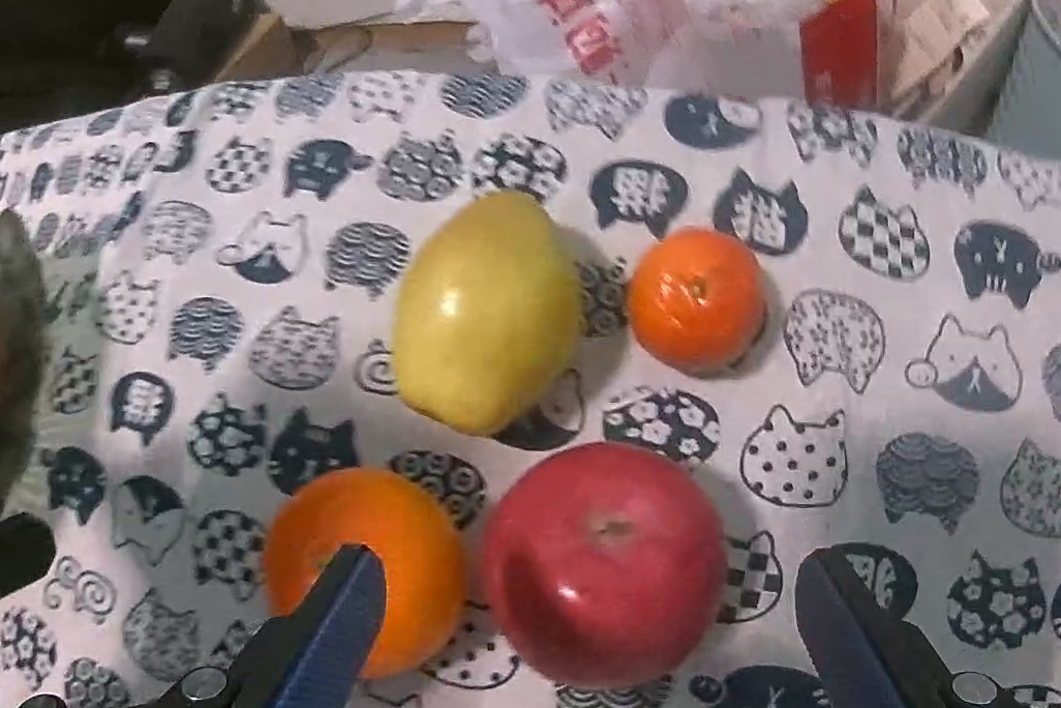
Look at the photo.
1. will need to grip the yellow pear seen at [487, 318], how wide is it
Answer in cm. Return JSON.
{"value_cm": 6.0}
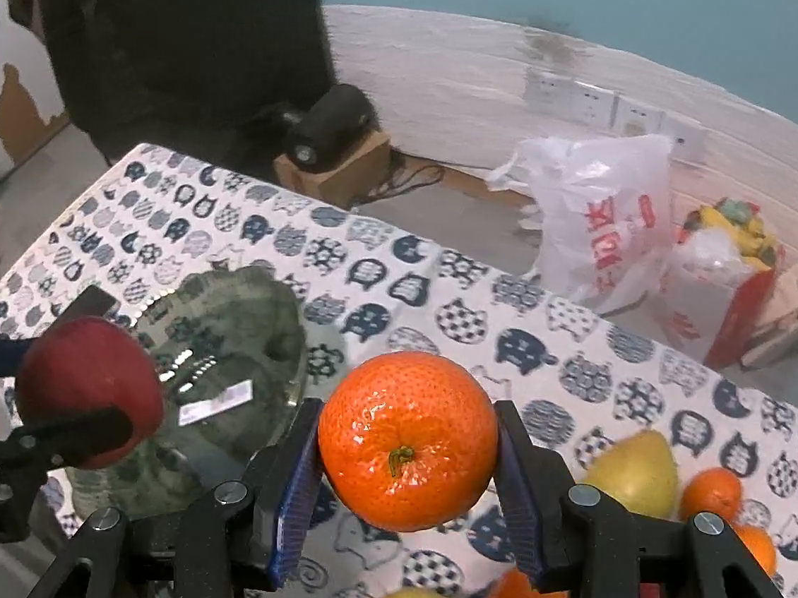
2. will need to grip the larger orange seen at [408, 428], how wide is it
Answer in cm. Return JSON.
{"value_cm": 4.2}
